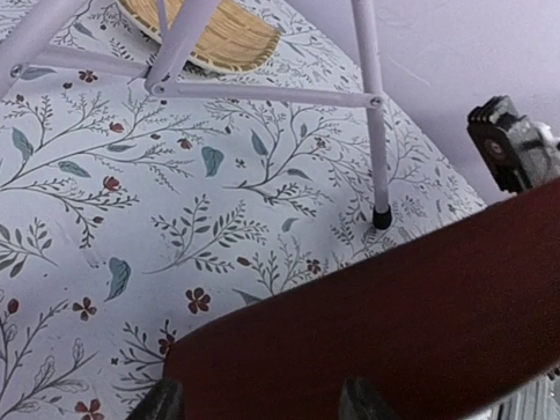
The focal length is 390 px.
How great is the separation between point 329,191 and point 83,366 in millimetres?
266

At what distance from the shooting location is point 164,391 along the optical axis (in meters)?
0.08

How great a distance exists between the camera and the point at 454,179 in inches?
23.38

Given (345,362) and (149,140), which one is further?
(149,140)

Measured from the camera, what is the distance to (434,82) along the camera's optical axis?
656 millimetres

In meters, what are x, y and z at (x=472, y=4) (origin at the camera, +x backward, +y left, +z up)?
(-0.561, -0.336, 0.349)

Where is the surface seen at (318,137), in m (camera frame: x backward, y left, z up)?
(-0.421, -0.042, 0.079)

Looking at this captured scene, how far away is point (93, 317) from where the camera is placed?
185 mm

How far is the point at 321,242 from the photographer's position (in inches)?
12.65

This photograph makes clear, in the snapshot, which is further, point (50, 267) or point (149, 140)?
point (149, 140)

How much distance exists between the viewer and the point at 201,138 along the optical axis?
31.3 cm

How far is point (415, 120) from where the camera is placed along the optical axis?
702 millimetres

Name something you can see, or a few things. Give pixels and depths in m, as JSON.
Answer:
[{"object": "tripod leg", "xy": [365, 64], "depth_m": 0.239}]

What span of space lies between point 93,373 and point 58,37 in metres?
0.28

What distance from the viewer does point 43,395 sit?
148mm

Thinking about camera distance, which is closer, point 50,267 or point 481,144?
point 50,267

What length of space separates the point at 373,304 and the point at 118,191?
18.6 centimetres

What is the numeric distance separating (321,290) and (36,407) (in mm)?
142
